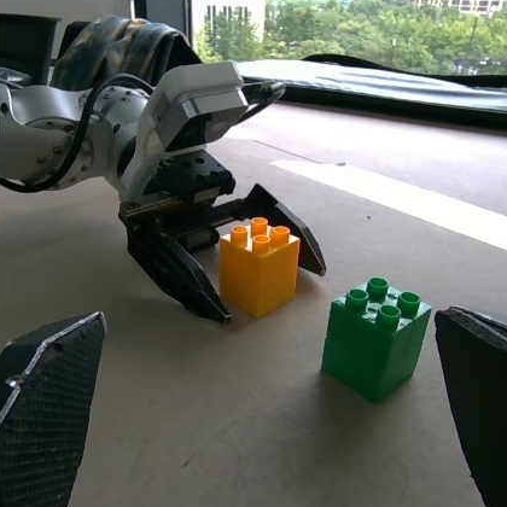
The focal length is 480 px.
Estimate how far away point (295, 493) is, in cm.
16.9
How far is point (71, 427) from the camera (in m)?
0.082
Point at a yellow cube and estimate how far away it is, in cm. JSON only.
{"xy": [257, 261], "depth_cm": 24.8}
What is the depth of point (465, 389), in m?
0.086
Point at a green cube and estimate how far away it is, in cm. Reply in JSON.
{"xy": [378, 321], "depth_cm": 19.4}
